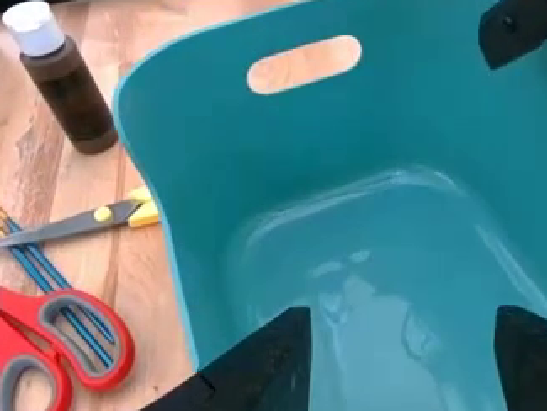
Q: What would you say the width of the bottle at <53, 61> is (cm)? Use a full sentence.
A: Edge to edge, the bottle at <53, 61> spans 3.3 cm.
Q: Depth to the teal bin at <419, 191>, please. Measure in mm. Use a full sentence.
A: The distance between the lens and the teal bin at <419, 191> is 333 mm.
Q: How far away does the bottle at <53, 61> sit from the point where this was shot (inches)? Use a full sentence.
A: The camera sees the bottle at <53, 61> at a depth of 13.1 in.
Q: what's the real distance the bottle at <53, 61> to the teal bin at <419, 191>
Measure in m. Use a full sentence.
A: Going straight from the bottle at <53, 61> to the teal bin at <419, 191> covers 0.239 m.
